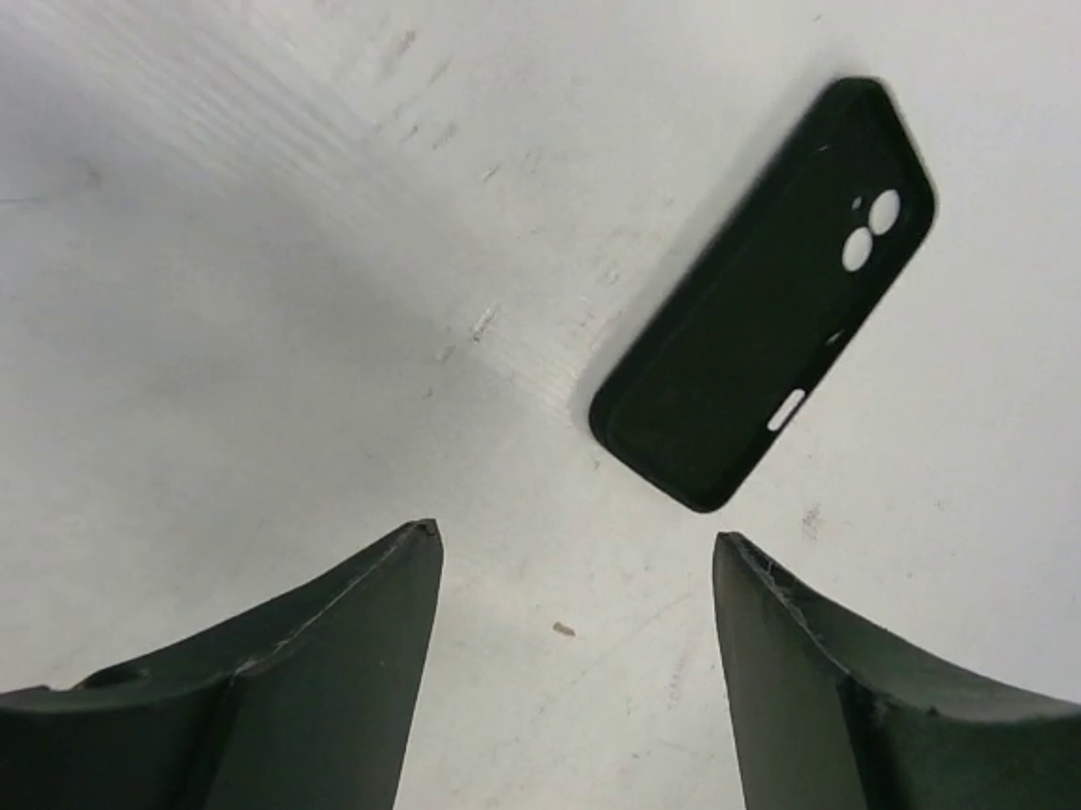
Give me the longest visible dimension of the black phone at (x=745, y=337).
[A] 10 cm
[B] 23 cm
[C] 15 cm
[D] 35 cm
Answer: C
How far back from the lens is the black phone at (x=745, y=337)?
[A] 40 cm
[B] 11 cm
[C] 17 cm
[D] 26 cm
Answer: D
